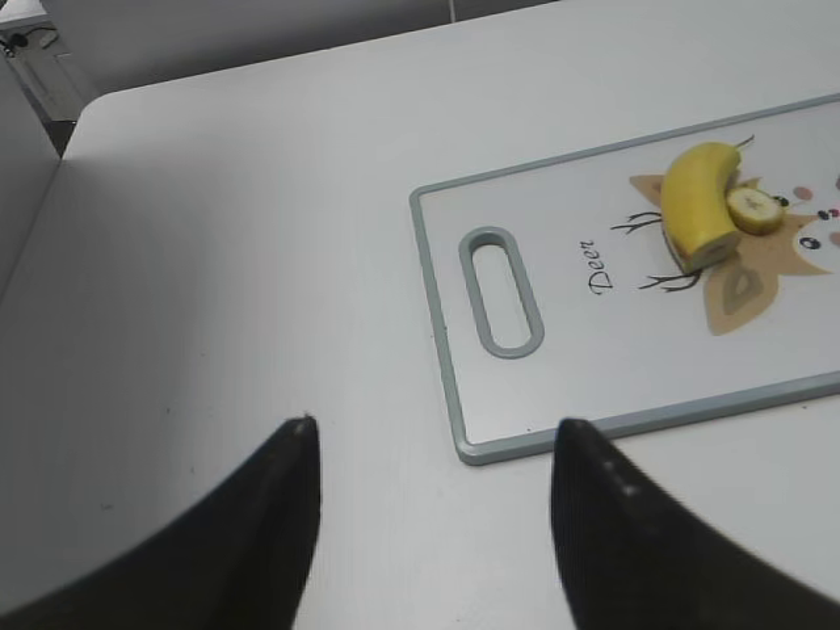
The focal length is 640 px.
Horizontally in the image, is the board at pixel [622, 341] on the left or the right of the handle? -> Right
To bring the banana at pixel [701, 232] to the handle, should the robot move it toward the left or the right side of the image? -> Left
Is the handle more than 9cm wide from edge to edge? -> No
To bring the handle over to the board at pixel [622, 341], does the robot need to move it down or up in the image? -> Down
In image coordinates, must the board at pixel [622, 341] move up or down to reach the banana? -> Up
